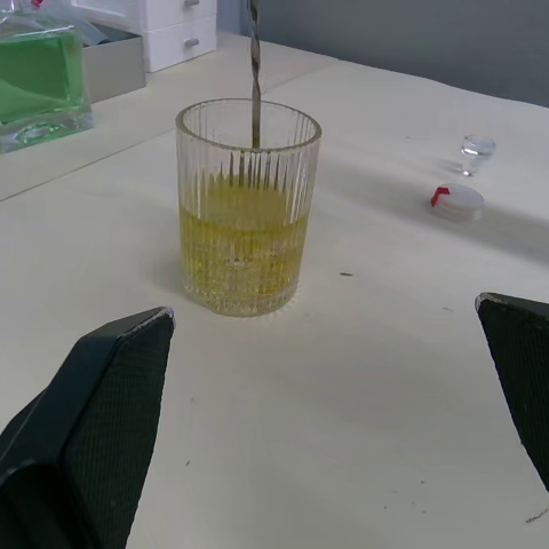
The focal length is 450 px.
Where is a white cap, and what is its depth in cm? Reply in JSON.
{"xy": [456, 203], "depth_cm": 35.5}
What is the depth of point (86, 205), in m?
0.32
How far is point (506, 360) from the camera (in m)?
0.09
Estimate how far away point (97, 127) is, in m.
0.43
